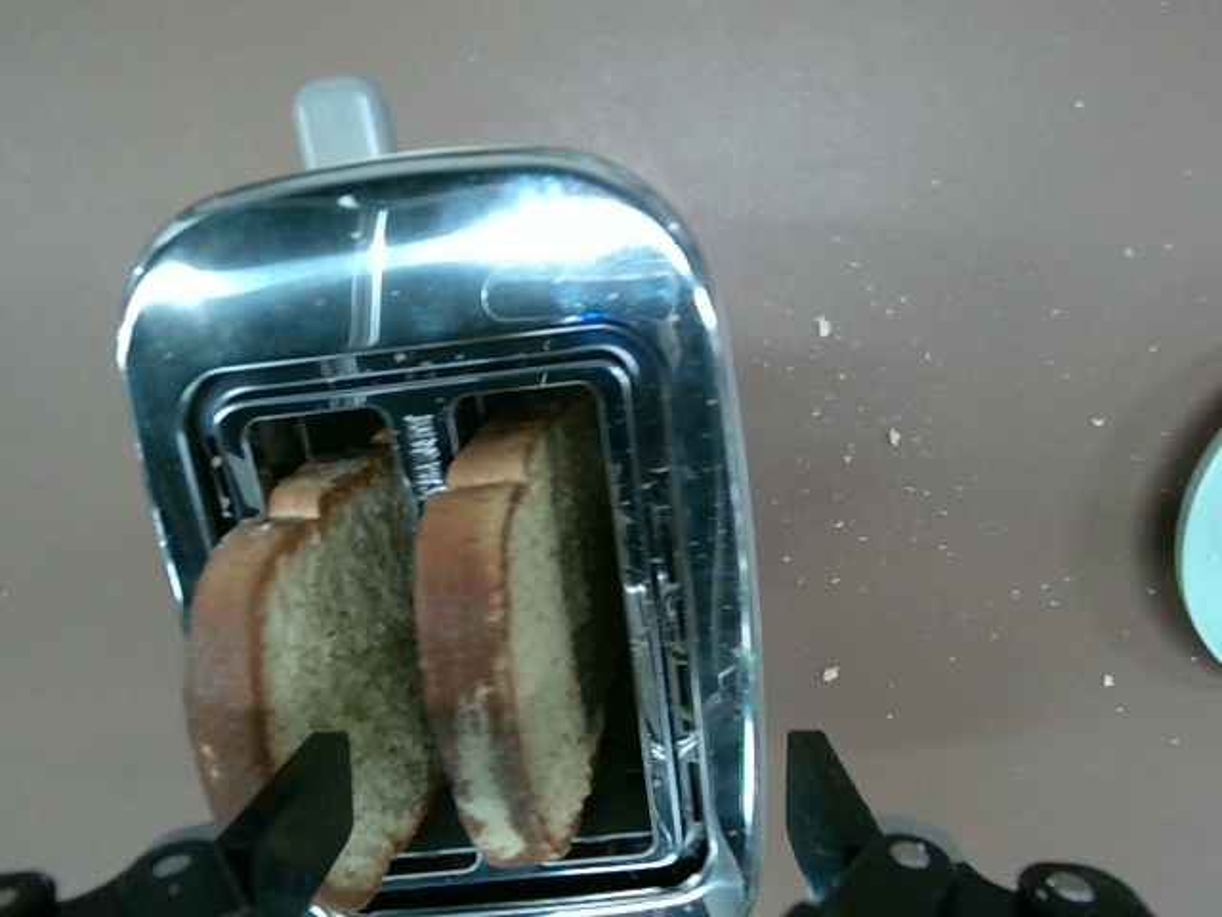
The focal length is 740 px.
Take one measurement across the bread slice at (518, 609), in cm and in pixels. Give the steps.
Actual size ≈ 10.5 cm
Endpoints: (494, 418), (551, 857)
Size in the image = √((551 − 494)² + (857 − 418)²) = 443 px
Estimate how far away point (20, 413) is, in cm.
36.3
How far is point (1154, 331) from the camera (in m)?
0.347
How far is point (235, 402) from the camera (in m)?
0.177
